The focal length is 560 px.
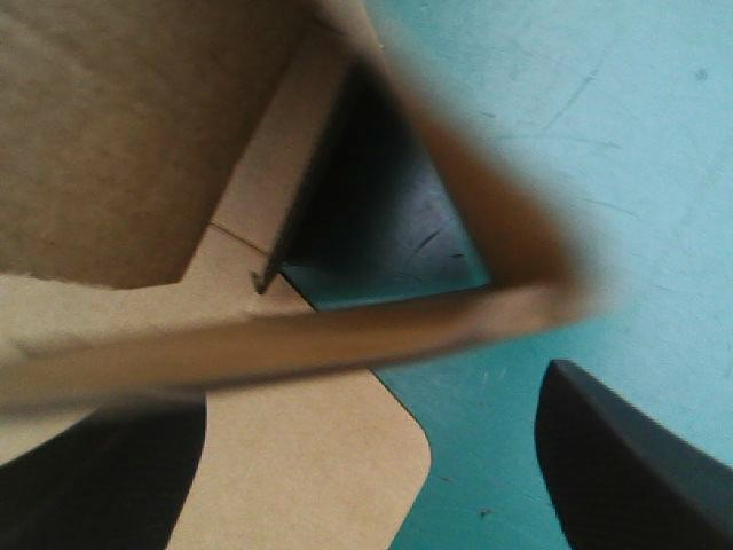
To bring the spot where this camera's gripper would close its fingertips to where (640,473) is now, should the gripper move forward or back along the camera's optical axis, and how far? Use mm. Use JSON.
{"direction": "back", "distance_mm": 41}

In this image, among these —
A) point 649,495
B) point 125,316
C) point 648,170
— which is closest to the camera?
point 649,495

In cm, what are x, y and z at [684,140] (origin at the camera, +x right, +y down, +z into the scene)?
(11.3, -3.8, 20.2)

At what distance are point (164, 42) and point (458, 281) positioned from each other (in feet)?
0.502

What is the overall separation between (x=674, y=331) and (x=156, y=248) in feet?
0.591

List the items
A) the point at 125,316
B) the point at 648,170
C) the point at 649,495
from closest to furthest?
the point at 649,495, the point at 648,170, the point at 125,316

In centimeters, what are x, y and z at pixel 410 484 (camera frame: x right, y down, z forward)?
(1.8, 9.5, 22.9)

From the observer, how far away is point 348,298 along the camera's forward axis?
0.233 meters

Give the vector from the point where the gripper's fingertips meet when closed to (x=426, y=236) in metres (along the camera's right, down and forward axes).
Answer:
(0.023, -0.037, 0.103)

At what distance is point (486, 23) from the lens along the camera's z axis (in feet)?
0.712

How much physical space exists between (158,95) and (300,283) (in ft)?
0.477

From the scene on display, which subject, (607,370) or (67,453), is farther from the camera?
(607,370)

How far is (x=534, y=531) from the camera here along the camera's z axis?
8.57 inches

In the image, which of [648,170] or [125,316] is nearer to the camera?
[648,170]

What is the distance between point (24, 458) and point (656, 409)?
0.201 metres

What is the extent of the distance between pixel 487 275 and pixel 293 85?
0.361 ft

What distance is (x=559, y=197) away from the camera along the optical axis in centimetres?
21.3

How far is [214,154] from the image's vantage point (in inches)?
4.64

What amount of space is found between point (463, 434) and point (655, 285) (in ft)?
0.299

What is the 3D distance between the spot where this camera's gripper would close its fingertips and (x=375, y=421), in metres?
0.116

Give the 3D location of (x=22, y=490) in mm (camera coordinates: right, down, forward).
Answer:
(-42, 30, 70)

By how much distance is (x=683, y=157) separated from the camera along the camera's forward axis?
20.3 centimetres

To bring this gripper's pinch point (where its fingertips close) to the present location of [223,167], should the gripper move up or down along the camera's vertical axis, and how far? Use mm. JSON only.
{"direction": "up", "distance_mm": 50}

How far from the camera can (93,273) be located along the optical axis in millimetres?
101

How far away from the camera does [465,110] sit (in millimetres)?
220

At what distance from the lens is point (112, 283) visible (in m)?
0.106

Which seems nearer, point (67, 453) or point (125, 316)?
point (67, 453)
